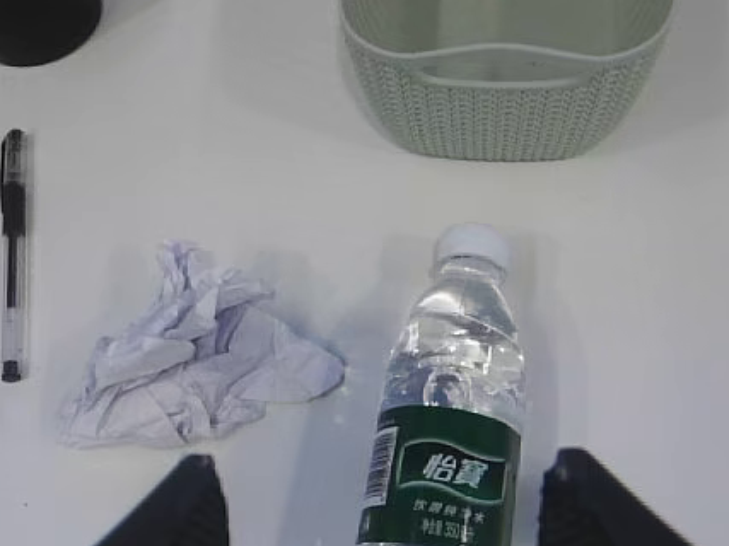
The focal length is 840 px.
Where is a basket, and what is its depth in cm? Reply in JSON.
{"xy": [504, 96], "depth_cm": 37.4}
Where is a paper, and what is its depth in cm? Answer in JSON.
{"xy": [186, 377], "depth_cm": 37.2}
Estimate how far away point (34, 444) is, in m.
0.396
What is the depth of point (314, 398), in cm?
39.3
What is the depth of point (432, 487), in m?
0.312
